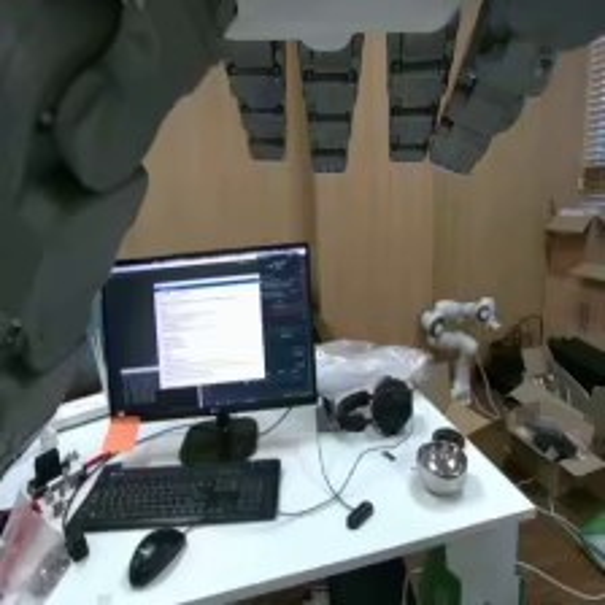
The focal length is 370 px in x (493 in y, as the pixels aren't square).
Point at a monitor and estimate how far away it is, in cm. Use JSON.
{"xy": [220, 336], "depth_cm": 98.5}
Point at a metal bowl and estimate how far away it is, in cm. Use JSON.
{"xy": [441, 465], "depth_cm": 81.8}
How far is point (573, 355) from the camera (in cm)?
225.0
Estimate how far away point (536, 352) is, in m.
2.525
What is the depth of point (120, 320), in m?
0.971
